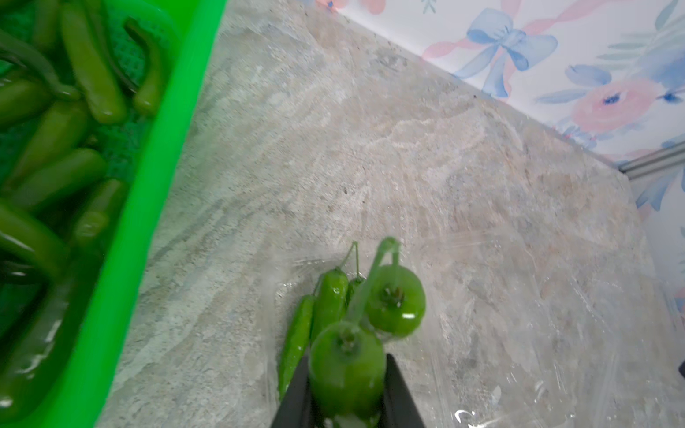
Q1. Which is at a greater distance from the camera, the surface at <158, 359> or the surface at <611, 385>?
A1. surface at <611, 385>

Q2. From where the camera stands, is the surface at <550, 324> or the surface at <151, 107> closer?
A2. surface at <151, 107>

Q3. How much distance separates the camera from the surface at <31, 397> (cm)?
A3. 14.2

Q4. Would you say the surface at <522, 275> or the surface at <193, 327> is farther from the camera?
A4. surface at <522, 275>

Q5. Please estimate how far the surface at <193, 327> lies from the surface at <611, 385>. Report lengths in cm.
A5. 54.5

